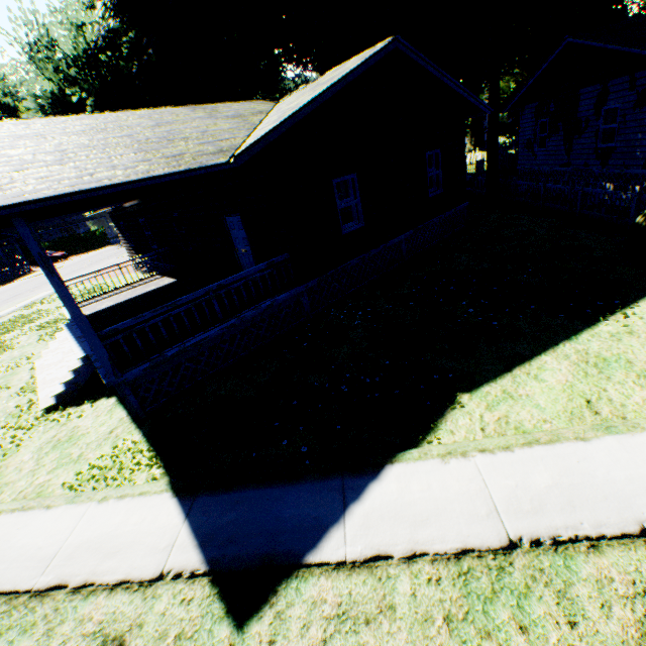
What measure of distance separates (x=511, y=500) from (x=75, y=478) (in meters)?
6.99

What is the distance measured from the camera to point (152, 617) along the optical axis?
137 inches

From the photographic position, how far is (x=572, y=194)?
12.8 m

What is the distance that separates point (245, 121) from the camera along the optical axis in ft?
31.4

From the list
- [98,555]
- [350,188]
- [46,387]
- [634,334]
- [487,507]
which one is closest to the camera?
[487,507]

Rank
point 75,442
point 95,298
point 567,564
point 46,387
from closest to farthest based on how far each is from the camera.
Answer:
1. point 567,564
2. point 75,442
3. point 46,387
4. point 95,298

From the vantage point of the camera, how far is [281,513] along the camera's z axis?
4.23 metres

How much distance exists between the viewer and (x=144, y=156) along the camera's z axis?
21.6 ft

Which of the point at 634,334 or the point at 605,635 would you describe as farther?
the point at 634,334

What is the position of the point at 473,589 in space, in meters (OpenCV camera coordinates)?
(1.44, 2.56, 3.09)

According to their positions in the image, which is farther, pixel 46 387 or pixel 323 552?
pixel 46 387

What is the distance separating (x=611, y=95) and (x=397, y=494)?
62.0 ft

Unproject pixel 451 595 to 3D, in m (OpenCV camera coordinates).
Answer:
(1.23, 2.61, 3.09)

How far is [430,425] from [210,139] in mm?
7991

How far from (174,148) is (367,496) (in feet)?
25.5

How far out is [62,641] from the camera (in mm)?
3469

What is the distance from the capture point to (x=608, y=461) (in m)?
3.90

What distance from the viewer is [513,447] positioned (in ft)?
14.2

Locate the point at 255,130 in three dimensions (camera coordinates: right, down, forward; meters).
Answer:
(-1.75, -5.02, 8.44)

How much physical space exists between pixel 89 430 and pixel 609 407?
9628 mm

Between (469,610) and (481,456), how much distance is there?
5.84ft

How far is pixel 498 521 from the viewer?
358 centimetres
